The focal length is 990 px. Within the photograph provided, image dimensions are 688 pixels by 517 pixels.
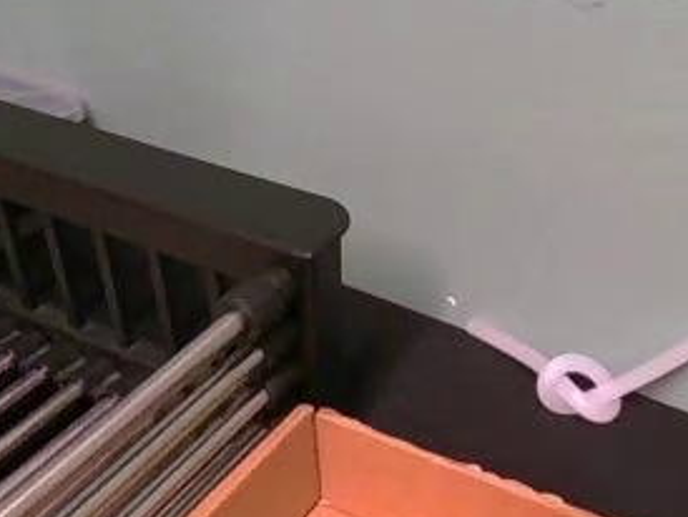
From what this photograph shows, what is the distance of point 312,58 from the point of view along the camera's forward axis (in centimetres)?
38.6

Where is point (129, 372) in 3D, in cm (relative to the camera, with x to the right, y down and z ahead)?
(-7.6, 4.2, 36.8)

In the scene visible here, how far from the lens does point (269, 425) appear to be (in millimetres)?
318

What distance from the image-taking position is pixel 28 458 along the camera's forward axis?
35.2 centimetres

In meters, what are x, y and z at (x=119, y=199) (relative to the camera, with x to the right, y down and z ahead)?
(-0.068, -0.017, 0.324)

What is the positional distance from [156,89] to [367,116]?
0.109m

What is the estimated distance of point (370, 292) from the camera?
431 mm

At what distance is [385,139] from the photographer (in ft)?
1.258

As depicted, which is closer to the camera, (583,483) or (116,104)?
(583,483)

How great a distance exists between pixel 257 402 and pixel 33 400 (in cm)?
10.6

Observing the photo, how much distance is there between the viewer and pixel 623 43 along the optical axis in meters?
0.306

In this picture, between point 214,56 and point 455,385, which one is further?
point 214,56

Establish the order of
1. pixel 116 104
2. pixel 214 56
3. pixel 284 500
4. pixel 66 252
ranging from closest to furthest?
pixel 284 500
pixel 66 252
pixel 214 56
pixel 116 104

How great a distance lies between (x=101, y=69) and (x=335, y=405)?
0.678ft

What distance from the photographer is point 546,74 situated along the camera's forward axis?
32.8 centimetres

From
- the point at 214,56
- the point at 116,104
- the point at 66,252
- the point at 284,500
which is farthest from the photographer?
the point at 116,104

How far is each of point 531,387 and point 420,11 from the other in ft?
0.471

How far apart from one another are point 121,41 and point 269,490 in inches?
8.95

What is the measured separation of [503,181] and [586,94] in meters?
0.050

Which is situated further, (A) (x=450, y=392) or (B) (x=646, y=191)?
(A) (x=450, y=392)

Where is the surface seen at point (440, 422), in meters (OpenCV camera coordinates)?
(0.036, 0.061, 0.360)

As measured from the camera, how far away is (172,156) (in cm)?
34.3

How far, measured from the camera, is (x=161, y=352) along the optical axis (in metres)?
0.365
